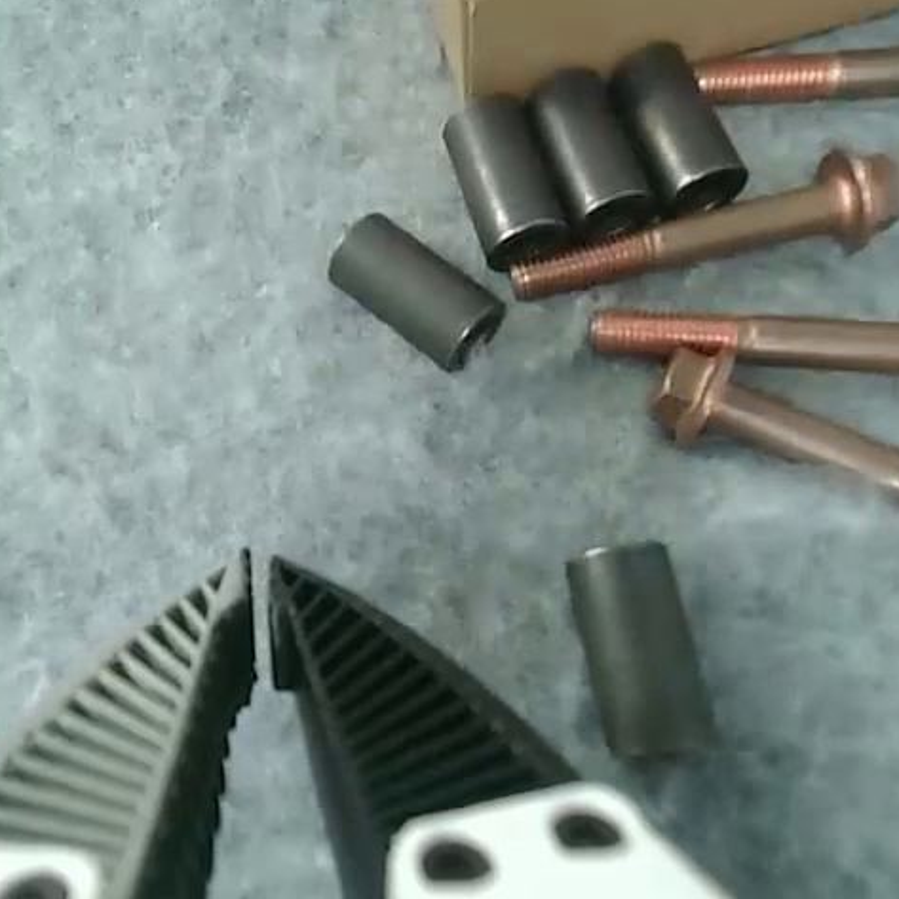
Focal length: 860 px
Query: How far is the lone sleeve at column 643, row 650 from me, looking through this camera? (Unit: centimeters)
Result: The estimated depth of the lone sleeve at column 643, row 650 from the camera is 13.8 centimeters.
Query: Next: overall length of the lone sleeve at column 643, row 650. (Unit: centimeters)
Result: The maximum extent of the lone sleeve at column 643, row 650 is roughly 3.3 centimeters.
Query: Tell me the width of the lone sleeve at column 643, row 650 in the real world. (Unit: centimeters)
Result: The span of the lone sleeve at column 643, row 650 from edge to edge is 1.7 centimeters.
